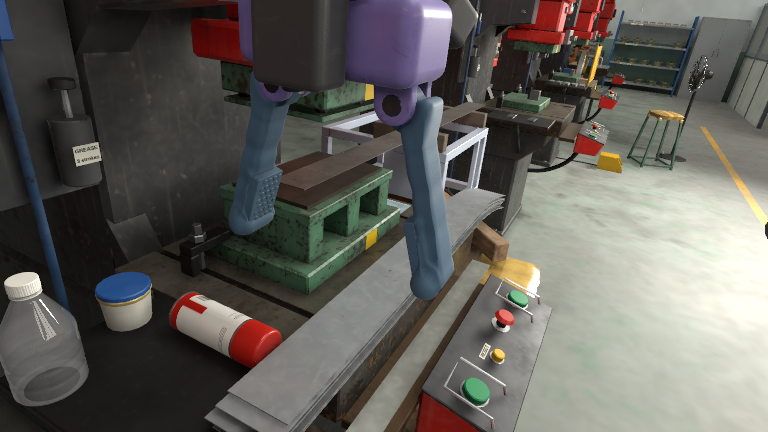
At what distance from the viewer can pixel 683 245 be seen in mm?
3240

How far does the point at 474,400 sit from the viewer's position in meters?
0.763

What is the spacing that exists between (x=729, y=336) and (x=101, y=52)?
287.0 centimetres

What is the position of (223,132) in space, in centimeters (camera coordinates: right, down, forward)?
(-41.5, -21.6, 115.9)

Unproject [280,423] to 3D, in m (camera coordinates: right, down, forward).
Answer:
(-0.128, 0.257, 0.554)

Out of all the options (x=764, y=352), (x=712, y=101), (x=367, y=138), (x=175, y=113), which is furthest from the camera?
(x=712, y=101)

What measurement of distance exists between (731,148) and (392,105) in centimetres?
784.4

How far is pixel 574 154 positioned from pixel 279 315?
284.6 cm

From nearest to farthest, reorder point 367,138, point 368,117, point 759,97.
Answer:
1. point 367,138
2. point 368,117
3. point 759,97

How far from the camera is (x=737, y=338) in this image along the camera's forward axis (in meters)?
2.282

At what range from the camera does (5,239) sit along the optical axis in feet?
4.018

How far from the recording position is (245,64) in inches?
30.83

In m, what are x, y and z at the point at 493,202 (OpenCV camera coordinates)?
(0.326, -0.040, 1.336)

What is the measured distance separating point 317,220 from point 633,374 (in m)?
1.805

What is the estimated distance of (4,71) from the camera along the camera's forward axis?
0.695 metres

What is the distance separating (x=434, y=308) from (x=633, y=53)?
41.952 feet

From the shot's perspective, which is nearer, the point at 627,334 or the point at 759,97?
the point at 627,334

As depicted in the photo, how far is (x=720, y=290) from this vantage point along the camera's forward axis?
270.4 centimetres

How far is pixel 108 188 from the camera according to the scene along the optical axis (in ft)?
3.032

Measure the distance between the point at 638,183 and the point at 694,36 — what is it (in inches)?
345.98

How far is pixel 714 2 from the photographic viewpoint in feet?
33.733

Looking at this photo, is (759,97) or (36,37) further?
(759,97)

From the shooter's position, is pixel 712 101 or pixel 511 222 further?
pixel 712 101
